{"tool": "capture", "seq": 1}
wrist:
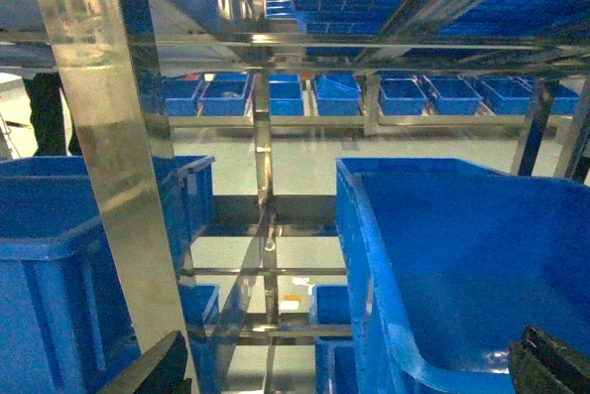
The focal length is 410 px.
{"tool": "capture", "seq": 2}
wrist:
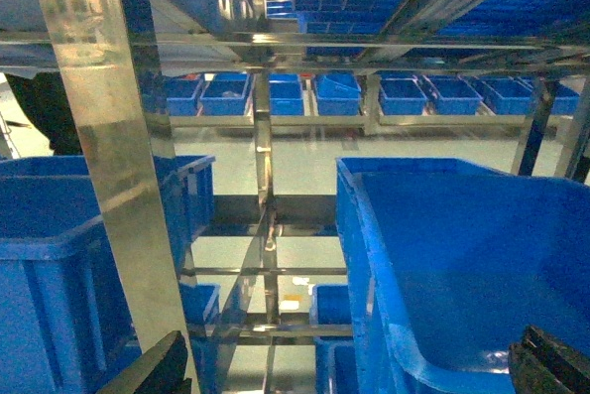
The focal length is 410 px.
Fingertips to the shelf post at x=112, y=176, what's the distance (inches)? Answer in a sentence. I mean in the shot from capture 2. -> It's 7.3 inches.
